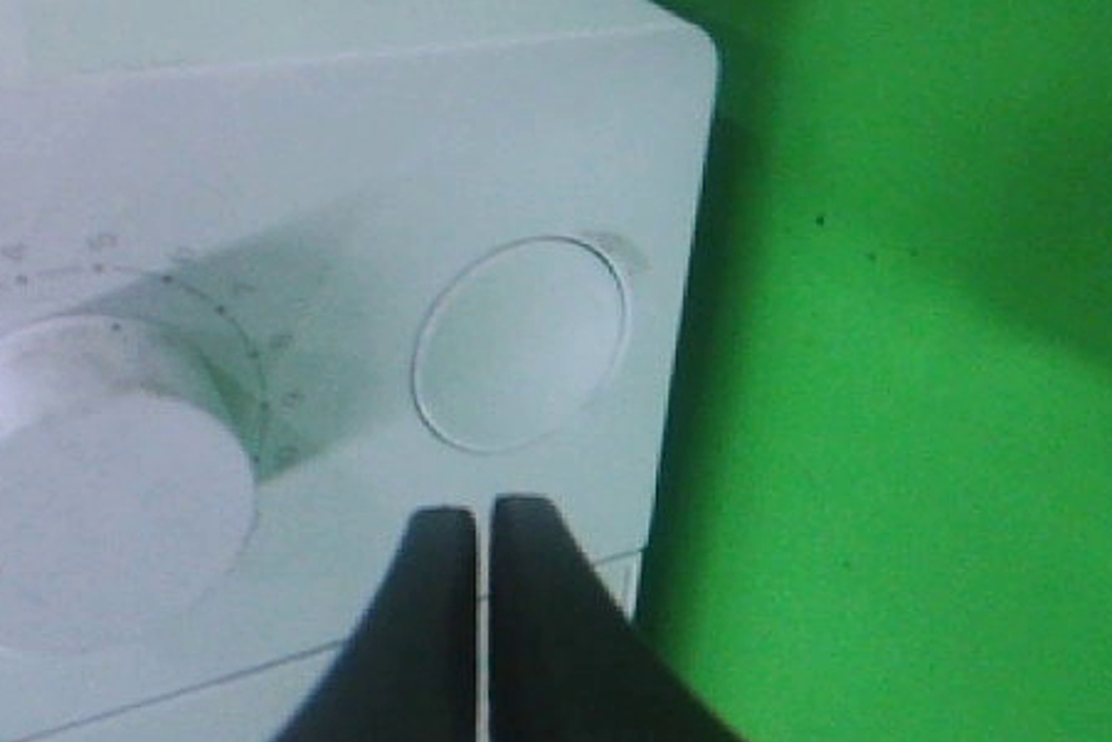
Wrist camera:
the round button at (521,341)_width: 3.4 cm
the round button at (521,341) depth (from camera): 16.6 cm
